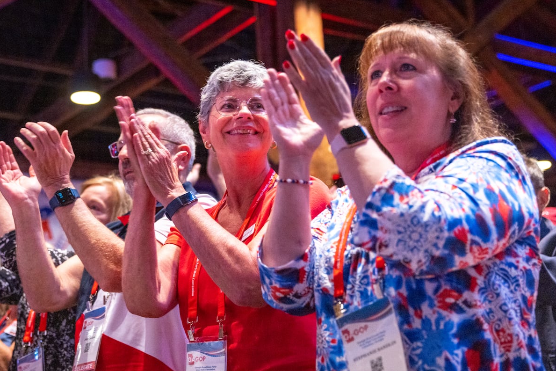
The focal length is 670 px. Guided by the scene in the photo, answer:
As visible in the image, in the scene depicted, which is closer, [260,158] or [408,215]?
[408,215]

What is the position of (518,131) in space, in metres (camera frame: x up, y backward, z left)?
(0.78, -9.82, -3.48)

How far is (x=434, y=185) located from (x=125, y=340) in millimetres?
1182

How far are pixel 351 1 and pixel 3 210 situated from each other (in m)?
3.90

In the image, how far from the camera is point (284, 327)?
1.60 m

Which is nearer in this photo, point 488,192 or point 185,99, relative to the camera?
point 488,192

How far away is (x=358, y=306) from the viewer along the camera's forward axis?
4.03 ft

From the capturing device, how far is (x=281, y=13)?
499 cm

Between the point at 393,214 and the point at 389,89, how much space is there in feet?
1.36

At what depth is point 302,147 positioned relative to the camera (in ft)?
4.27

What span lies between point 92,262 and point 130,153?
0.38 m

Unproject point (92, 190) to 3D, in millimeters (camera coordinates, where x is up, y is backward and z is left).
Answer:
(-22, -3073, 864)

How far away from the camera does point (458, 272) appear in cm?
116

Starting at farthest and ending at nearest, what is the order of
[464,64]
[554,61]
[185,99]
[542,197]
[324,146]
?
[185,99], [554,61], [324,146], [542,197], [464,64]

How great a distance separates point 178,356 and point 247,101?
0.78 metres

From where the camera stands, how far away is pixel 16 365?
2490mm

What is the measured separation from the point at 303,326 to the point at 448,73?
2.21 feet

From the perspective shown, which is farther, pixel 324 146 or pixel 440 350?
pixel 324 146

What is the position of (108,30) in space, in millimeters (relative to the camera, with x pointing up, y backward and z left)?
(1643, -7019, 1797)

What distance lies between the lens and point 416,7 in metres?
6.81

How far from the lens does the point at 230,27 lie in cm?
601

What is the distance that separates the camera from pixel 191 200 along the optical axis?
164cm

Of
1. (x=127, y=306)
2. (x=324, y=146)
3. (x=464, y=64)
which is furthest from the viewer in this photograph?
(x=324, y=146)
